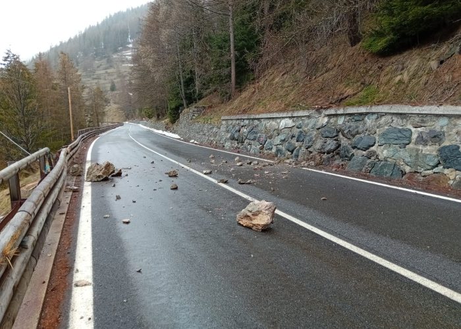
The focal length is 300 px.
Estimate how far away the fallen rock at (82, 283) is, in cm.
309.2
